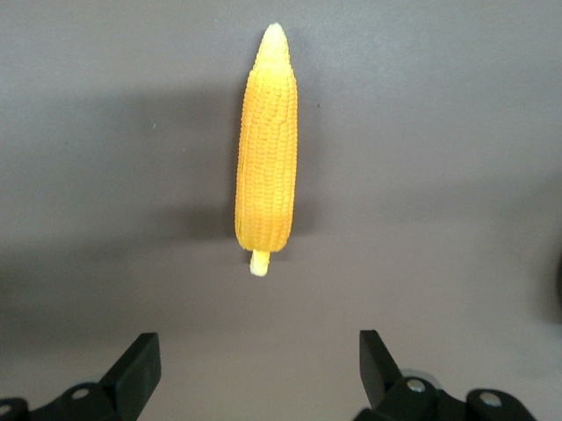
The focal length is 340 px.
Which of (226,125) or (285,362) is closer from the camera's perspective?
(226,125)

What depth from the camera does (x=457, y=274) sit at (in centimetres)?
34.8

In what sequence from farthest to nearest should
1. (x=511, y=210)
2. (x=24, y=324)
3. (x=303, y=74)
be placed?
(x=24, y=324), (x=511, y=210), (x=303, y=74)

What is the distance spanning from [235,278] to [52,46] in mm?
251

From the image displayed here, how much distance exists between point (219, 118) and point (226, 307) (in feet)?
0.630

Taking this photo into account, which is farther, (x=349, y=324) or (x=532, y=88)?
(x=349, y=324)

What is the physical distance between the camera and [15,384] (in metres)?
0.388

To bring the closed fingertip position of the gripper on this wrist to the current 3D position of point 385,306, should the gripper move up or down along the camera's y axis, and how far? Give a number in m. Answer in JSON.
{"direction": "down", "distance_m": 0.041}

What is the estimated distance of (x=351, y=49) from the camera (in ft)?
0.883

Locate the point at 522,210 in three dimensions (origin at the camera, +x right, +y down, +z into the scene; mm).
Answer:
(230, -1, 323)

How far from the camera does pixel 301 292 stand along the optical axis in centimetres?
35.2

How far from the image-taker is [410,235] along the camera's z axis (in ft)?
1.084

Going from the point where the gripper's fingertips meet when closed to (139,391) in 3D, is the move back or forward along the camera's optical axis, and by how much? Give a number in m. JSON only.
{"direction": "back", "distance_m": 0.037}

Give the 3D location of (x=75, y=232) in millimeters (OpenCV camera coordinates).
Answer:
(-198, 20, 322)

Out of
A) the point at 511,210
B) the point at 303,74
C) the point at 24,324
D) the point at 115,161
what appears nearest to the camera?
the point at 303,74

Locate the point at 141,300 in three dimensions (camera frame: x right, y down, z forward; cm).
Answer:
(-14.7, 9.2, 35.1)

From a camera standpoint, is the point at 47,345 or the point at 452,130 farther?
the point at 47,345

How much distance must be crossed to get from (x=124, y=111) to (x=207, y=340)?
0.813 ft

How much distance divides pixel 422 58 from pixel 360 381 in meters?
0.349

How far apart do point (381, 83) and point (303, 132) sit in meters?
0.075

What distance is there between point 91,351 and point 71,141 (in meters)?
0.233

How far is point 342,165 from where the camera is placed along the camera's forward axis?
304 millimetres

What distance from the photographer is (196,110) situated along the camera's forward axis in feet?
0.930

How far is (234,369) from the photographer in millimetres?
387

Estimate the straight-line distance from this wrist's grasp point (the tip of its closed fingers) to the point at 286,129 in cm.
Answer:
15.1

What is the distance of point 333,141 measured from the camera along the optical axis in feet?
0.970

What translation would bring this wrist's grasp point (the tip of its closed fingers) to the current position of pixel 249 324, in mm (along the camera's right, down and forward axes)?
(-25, 61, 201)
